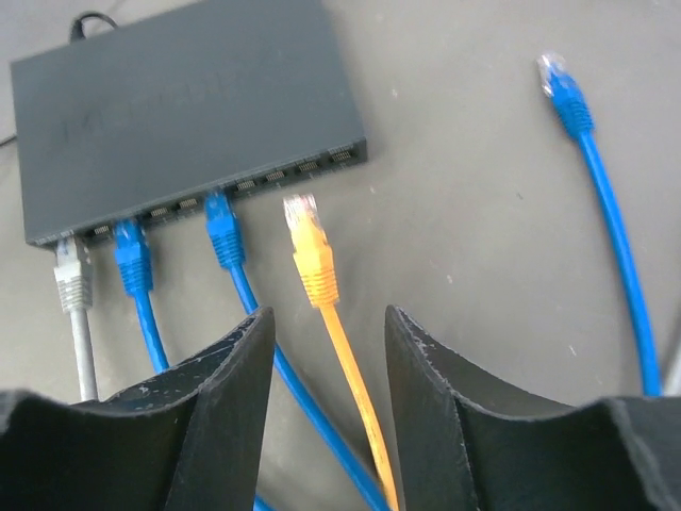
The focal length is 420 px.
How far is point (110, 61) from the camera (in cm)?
20.2
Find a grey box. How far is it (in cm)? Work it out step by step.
Pixel: (193, 100)
Edges: (20, 162), (340, 63)
Apparent size = √((340 − 20)² + (162 − 63)²) = 335 px
Physical size ≈ 15.7 cm
Depth = focal length × physical size / apparent size = 420 × 15.7 / 335 = 19.7 cm
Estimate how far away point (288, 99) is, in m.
0.187
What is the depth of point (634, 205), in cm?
18.4
